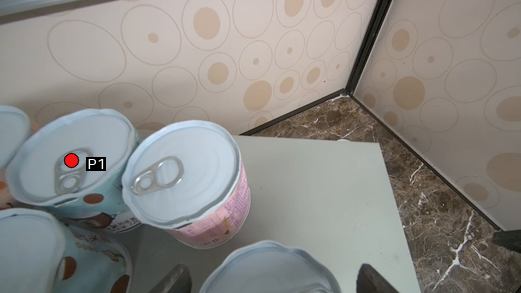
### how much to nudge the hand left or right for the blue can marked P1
135 mm to the left or so.

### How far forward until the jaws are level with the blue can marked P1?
The blue can marked P1 is 58 mm ahead.

